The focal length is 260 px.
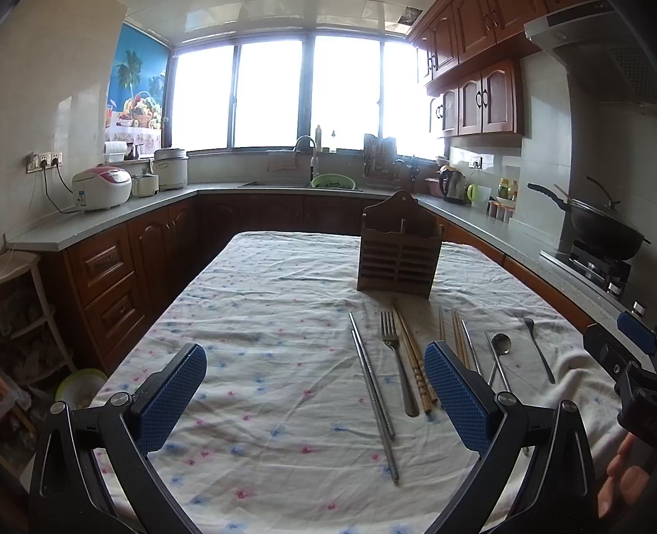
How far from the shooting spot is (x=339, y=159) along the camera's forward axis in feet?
6.429

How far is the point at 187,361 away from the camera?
0.085 metres

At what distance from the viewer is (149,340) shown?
28.9 centimetres

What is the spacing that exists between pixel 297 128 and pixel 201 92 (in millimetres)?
1016

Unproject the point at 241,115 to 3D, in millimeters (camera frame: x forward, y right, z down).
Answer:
(1990, -761, -1357)

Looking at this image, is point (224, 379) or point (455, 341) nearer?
point (224, 379)

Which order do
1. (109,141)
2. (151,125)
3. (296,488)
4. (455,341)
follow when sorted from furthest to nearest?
(151,125) > (109,141) > (455,341) > (296,488)

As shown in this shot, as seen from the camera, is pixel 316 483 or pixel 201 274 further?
pixel 201 274

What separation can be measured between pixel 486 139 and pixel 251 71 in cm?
199.7

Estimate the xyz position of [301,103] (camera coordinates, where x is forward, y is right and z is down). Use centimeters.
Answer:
(195.8, -21.4, -141.2)

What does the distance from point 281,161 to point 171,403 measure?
2110 millimetres

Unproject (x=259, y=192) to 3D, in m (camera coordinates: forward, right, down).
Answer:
(1.520, -0.414, -0.455)

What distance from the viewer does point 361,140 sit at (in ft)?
6.835

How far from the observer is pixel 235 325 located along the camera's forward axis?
350mm

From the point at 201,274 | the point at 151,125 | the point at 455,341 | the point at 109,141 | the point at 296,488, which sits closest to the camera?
the point at 296,488

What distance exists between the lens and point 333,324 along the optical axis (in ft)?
1.236

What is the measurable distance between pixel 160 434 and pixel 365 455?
7.41 inches

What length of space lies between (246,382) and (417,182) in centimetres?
197.7

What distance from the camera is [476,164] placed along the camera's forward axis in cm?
166.2

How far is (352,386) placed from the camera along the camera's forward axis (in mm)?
267

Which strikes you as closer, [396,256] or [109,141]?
[396,256]

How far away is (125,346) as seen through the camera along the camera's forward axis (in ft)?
2.818

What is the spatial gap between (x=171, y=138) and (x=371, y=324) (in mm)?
2593
